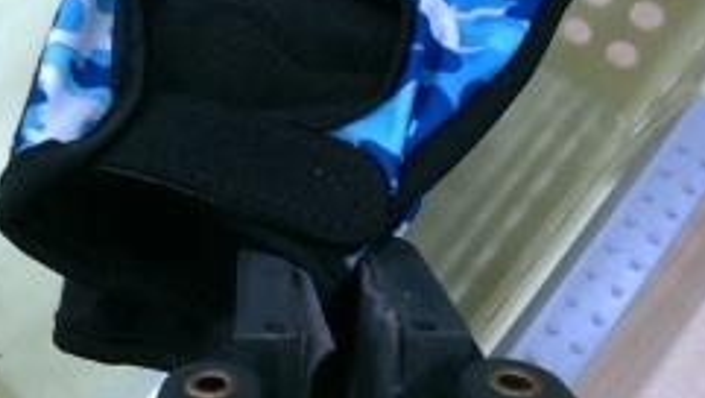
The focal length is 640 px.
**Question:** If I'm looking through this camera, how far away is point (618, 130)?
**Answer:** It's 21.3 centimeters away.

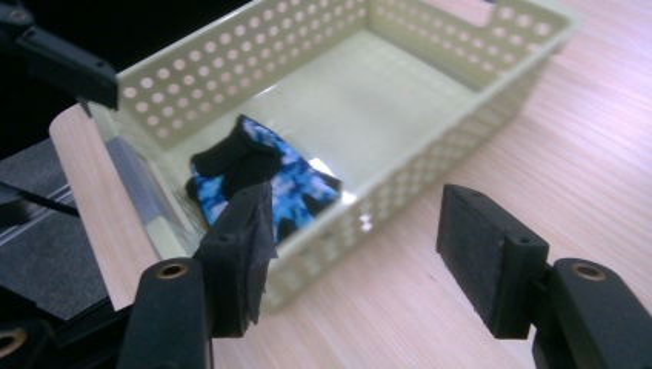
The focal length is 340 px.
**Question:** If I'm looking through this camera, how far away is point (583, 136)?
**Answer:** It's 26.3 centimeters away.

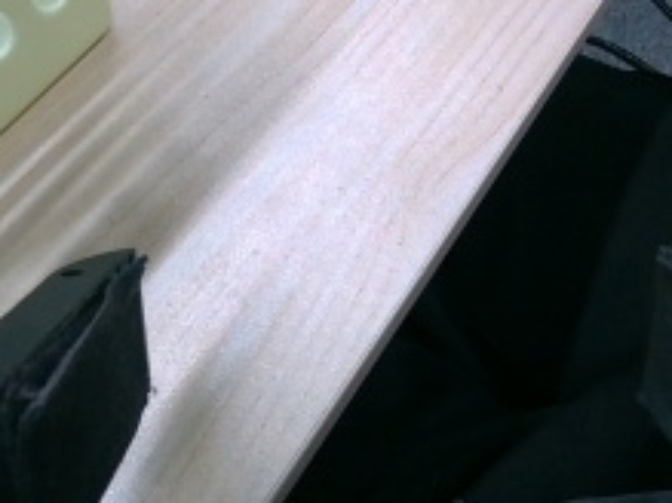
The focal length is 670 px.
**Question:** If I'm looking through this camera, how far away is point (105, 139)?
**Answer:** It's 13.8 centimeters away.

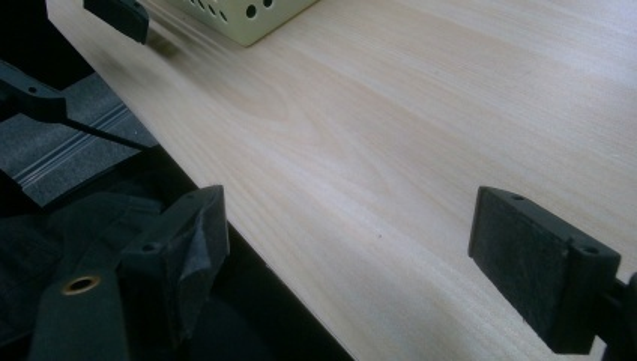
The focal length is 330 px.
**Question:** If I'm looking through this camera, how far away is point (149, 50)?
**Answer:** It's 25.7 centimeters away.

